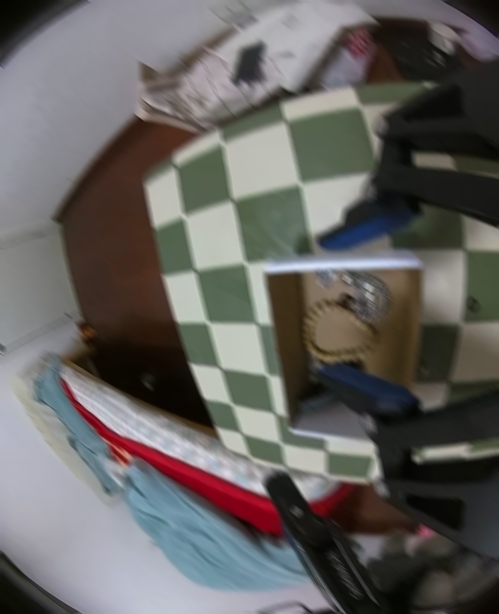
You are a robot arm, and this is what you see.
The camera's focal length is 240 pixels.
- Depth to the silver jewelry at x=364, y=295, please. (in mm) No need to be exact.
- 216 mm
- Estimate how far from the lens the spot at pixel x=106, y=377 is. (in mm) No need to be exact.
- 1807 mm
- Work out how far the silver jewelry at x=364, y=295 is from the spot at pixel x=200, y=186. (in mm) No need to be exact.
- 225 mm
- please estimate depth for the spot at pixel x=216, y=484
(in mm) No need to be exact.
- 471 mm
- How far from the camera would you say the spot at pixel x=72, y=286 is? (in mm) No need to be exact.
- 1561 mm
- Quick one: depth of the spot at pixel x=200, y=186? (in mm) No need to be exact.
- 255 mm
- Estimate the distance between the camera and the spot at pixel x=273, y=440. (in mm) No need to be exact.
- 360 mm
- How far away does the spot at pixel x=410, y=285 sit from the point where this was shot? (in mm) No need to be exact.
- 176 mm
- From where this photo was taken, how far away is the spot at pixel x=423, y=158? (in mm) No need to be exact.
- 144 mm
